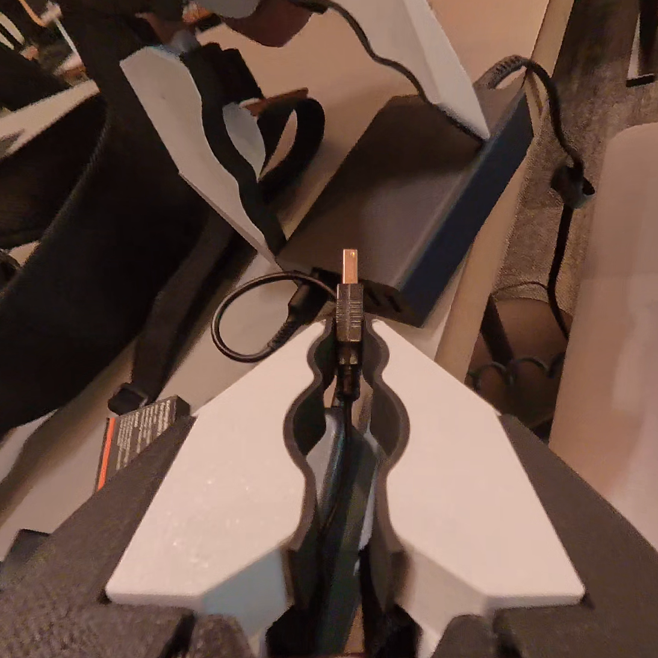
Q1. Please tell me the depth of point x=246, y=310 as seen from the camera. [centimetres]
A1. approx. 24.7 cm

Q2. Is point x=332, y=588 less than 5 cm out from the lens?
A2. no

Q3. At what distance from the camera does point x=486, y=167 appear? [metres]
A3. approx. 0.186 m

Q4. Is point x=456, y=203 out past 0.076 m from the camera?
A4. yes

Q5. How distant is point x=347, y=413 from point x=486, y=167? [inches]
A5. approx. 4.4 in

